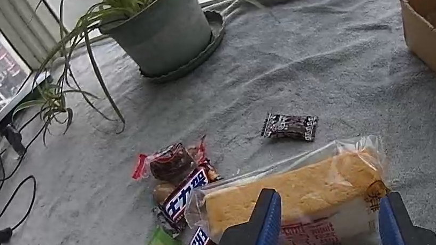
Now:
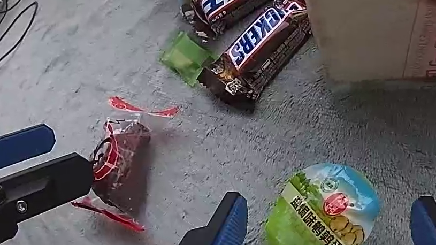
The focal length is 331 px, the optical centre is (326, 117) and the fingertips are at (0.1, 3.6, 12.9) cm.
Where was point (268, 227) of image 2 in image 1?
out of view
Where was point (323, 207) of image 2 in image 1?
out of view
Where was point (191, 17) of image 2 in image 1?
[162, 216]
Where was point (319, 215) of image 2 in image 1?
out of view
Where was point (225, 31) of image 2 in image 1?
[186, 227]
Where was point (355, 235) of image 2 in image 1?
out of view
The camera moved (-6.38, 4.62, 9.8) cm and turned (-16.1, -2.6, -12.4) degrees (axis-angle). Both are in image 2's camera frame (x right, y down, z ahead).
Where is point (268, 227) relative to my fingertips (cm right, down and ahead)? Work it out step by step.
Match in image 1: out of view, so can't triangulate
Depth by eye ≈ 13.5 cm
Right of the camera ≈ -2.5 cm
Down from the camera ≈ 4.7 cm
From the fingertips = (right, down, depth) - fingertips = (-2.5, 4.7, 13.5) - (0.1, 3.6, 12.9) = (-2.6, 1.1, 0.6) cm
Is that point where the fingertips would close? maybe
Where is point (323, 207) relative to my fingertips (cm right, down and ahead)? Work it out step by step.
Match in image 1: out of view, so can't triangulate
Depth by eye ≈ 12.7 cm
Right of the camera = (x - centre x) × depth / focal length = (323 - 326) × 12.7 / 331 = -0.1 cm
Down from the camera = (y - centre y) × depth / focal length = (207 - 117) × 12.7 / 331 = 3.5 cm
From the fingertips = (right, down, depth) - fingertips = (-0.1, 3.5, 12.7) - (0.1, 3.6, 12.9) = (-0.2, -0.1, -0.2) cm
Is that point where the fingertips would close? yes
